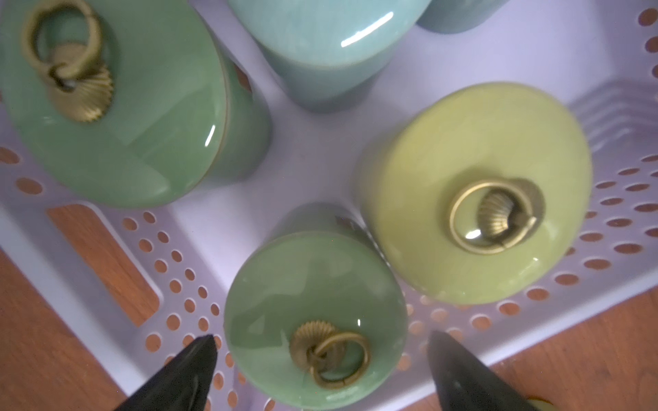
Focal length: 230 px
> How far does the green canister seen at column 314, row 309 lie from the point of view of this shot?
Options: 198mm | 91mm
91mm
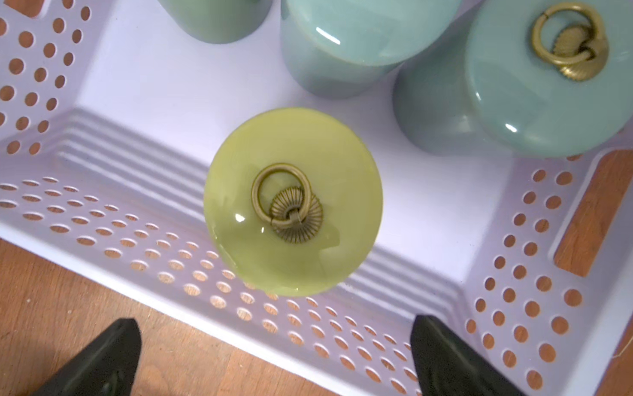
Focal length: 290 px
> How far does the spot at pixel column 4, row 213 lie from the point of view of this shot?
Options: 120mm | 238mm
120mm
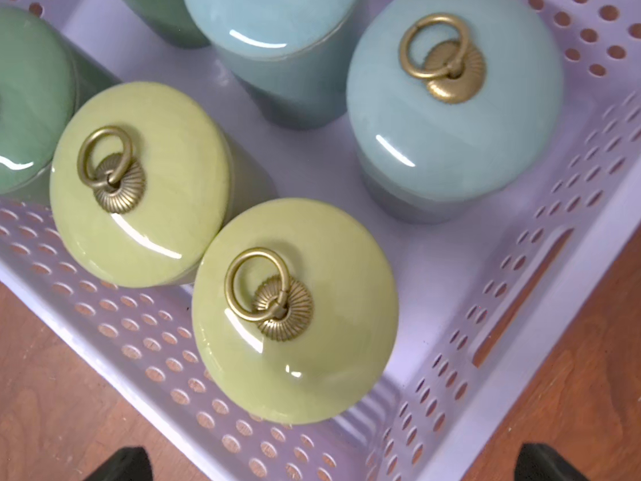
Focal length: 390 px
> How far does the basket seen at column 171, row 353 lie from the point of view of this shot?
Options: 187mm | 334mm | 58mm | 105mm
187mm
